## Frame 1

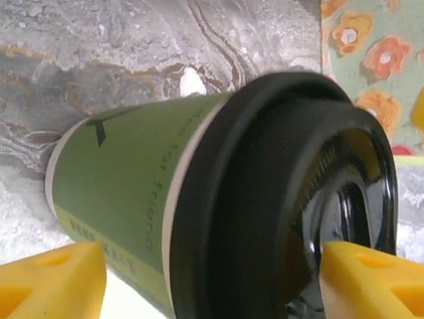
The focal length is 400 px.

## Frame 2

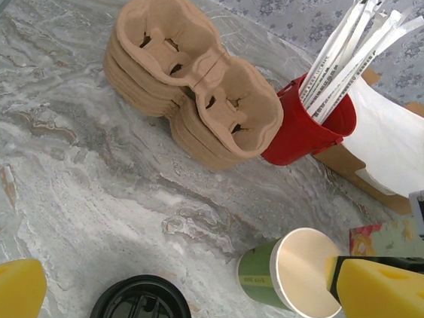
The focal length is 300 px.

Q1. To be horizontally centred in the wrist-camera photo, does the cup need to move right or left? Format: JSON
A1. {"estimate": "left"}

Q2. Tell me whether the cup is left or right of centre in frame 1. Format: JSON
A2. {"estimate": "left"}

